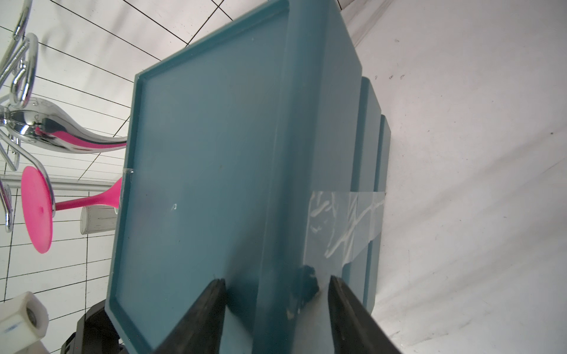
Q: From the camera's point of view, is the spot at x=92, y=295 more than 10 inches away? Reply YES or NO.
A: YES
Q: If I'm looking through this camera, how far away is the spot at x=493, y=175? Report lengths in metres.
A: 0.199 metres
